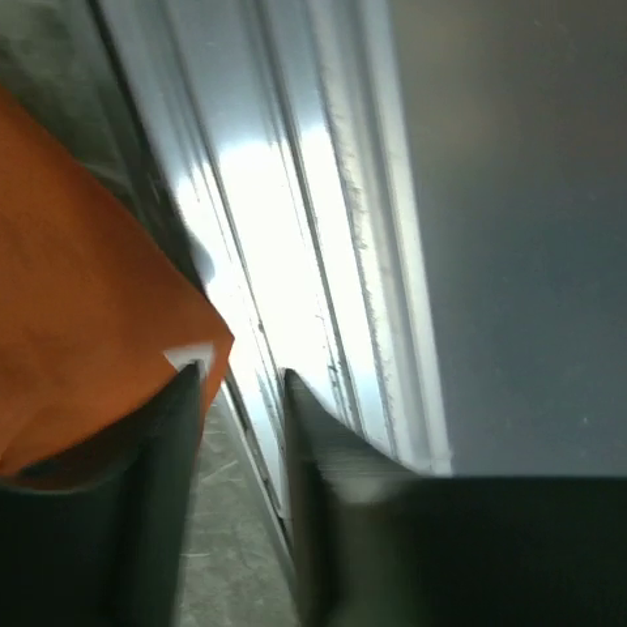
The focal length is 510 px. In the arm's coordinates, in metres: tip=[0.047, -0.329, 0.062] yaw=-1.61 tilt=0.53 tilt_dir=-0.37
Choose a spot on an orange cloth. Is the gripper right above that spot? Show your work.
Orange cloth: at (15, 307)
Where the gripper would land: (222, 314)
Offset right in the image ≈ -0.072 m
Offset up in the image ≈ 0.008 m
Image right, in the arm's axes = (cos(yaw), sin(yaw)) = (cos(-1.61), sin(-1.61)) = (-0.039, -0.999)
Image up, in the arm's axes = (-sin(yaw), cos(yaw)) = (0.999, -0.039)
Move = offset right × image right + offset up × image up = -0.072 × (-0.039, -0.999) + 0.008 × (0.999, -0.039) = (0.011, 0.072) m
Goal = tip + move = (0.047, -0.329) + (0.011, 0.072) = (0.058, -0.257) m
Distance to move = √(0.011² + 0.072²) = 0.073 m
Lined up (within 0.02 m)? 0.073 ≥ 0.02, so no
